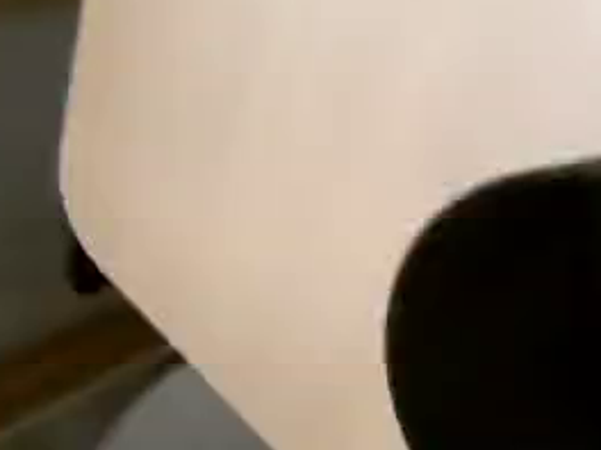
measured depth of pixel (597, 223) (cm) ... 25.7
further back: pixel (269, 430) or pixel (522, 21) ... pixel (269, 430)
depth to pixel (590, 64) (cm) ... 23.6
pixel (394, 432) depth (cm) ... 35.5
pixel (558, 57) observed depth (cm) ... 24.2
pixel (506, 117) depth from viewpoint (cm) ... 26.2
